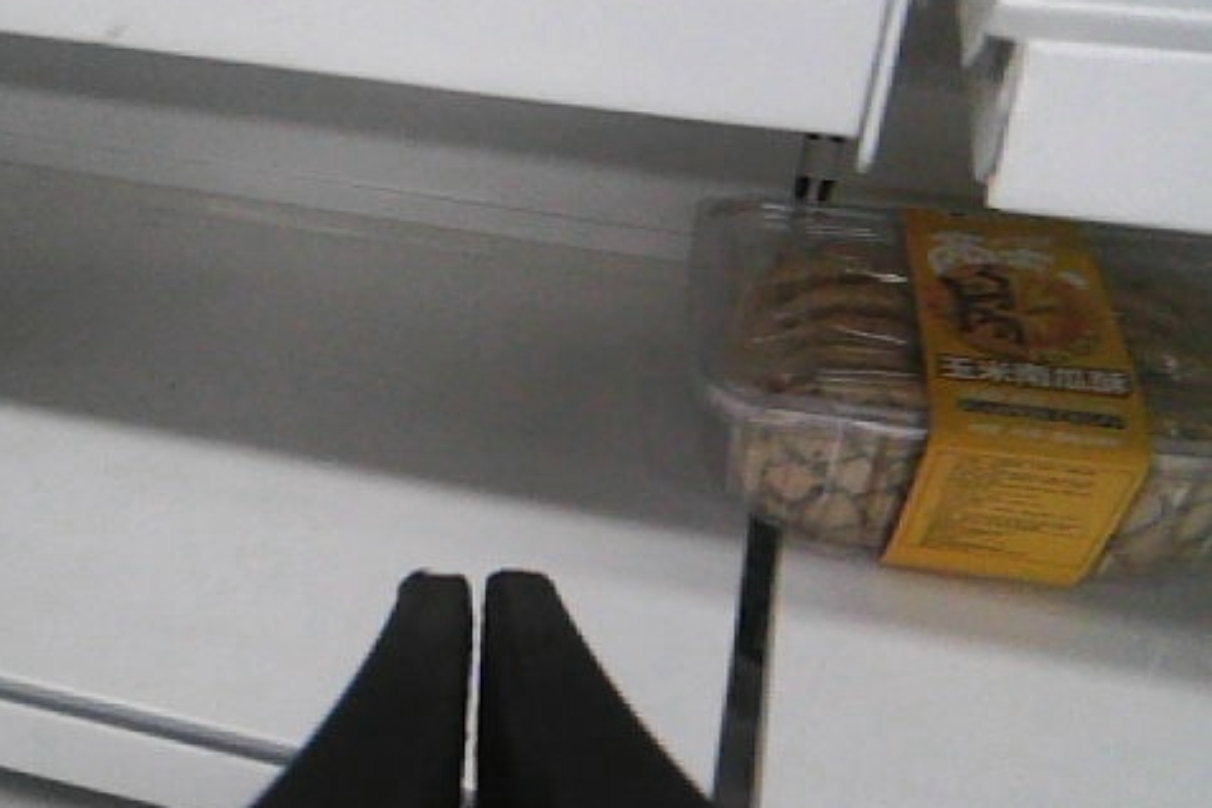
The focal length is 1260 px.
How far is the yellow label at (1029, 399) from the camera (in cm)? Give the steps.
Real size ≈ 7.1 cm
Endpoints: (929, 393), (1142, 407)
Apparent size = √((1142 - 929)² + (407 - 393)²) = 213 px
Depth = focal length · real size / apparent size = 1260 · 7.1 / 213 = 42.0 cm
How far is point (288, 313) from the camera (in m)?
0.644
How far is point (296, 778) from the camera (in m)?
0.081
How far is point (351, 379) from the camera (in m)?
0.603
